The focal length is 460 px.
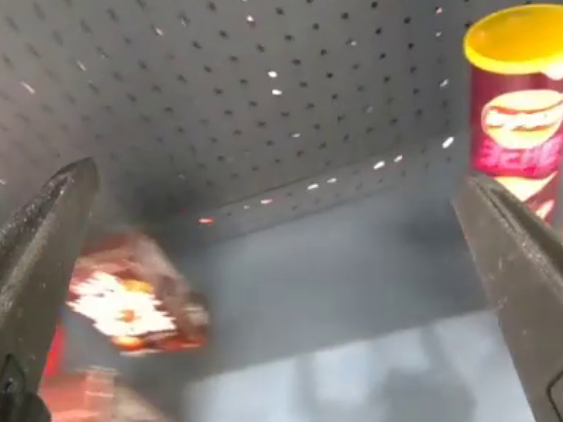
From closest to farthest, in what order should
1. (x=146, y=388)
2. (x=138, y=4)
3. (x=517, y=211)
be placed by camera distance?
(x=517, y=211), (x=138, y=4), (x=146, y=388)

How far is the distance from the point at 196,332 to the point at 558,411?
412 millimetres

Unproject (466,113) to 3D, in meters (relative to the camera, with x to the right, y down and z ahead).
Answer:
(0.185, -0.098, 0.483)

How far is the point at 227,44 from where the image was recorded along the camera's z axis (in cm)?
39.0

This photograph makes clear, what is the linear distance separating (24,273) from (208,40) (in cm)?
34.3

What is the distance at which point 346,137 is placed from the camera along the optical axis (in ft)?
1.581

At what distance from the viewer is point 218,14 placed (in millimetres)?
372

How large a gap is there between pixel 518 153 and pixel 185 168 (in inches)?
11.68

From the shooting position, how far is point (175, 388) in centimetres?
44.5

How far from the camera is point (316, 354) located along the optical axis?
0.433m

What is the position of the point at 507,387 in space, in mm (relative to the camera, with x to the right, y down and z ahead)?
(174, 137, 377)

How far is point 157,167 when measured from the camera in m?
0.467

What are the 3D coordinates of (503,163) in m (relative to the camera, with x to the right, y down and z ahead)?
(0.167, -0.037, 0.367)

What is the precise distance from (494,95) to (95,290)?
1.108 ft

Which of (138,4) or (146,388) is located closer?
(138,4)

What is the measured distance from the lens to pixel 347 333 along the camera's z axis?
1.442 feet

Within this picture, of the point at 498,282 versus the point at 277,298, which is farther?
the point at 277,298

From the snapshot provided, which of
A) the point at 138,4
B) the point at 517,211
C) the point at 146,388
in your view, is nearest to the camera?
the point at 517,211

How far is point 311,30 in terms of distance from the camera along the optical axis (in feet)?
1.297

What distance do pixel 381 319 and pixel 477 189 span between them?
1.133 feet

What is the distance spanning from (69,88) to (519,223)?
1.274ft

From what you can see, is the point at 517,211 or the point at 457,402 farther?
the point at 457,402

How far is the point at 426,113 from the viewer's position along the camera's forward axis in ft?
1.557
